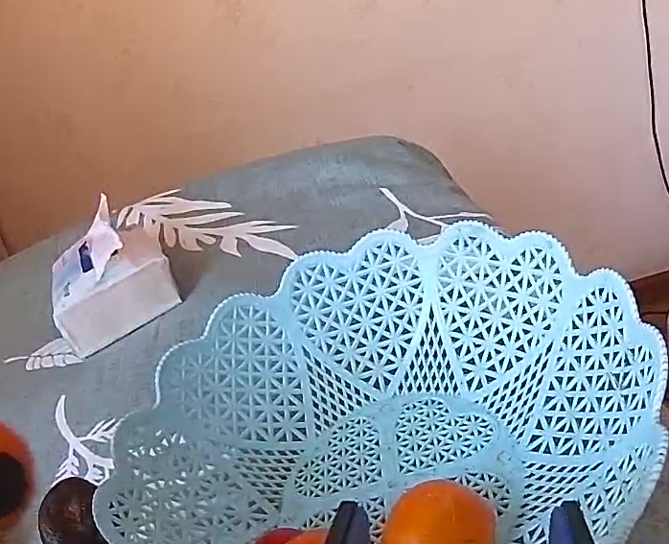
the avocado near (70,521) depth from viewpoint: 24 centimeters.
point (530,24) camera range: 115 centimeters.
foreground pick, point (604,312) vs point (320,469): Point (604,312).
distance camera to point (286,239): 48 centimeters.
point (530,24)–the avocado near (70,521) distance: 124 centimeters.
